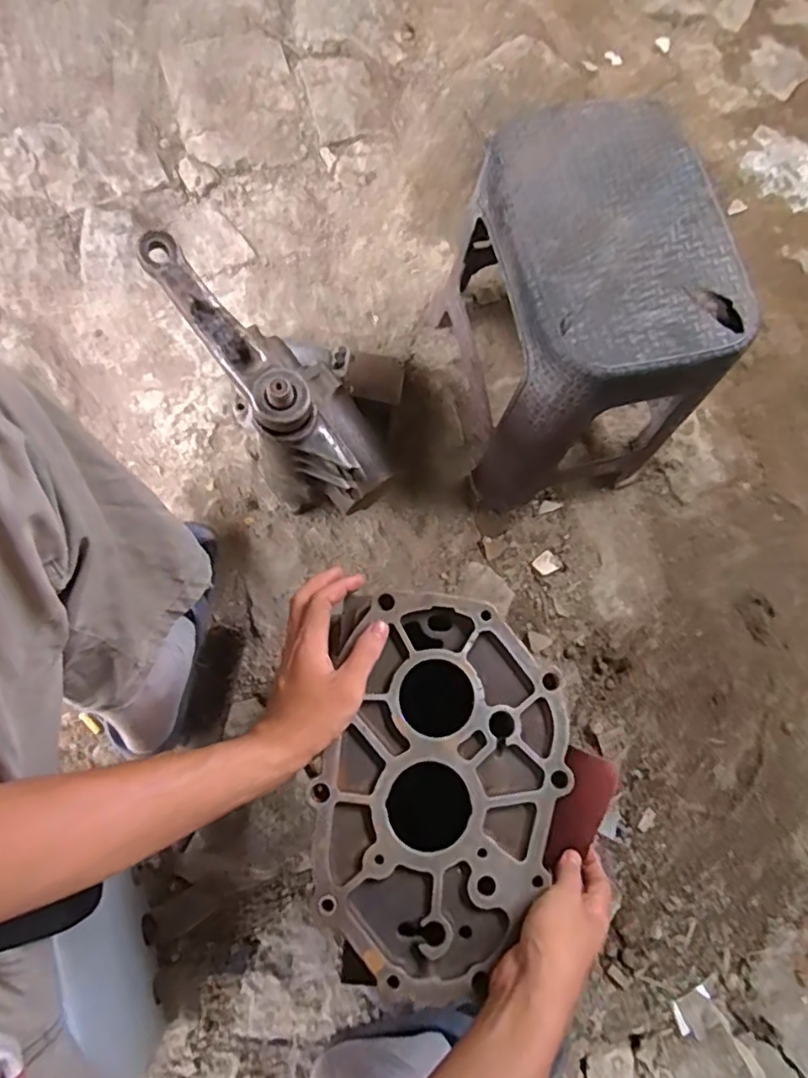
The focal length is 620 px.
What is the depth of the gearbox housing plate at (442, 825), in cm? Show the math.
Endpoints: (478, 602), (404, 1004)
Actual size ≈ 30.4 cm
Size in the image = sqrt((478 - 404)^2 + (1004 - 602)^2) = 409 px
Depth = focal length * actual size / size in the image = 620 * 30.4 / 409 = 46.1 cm
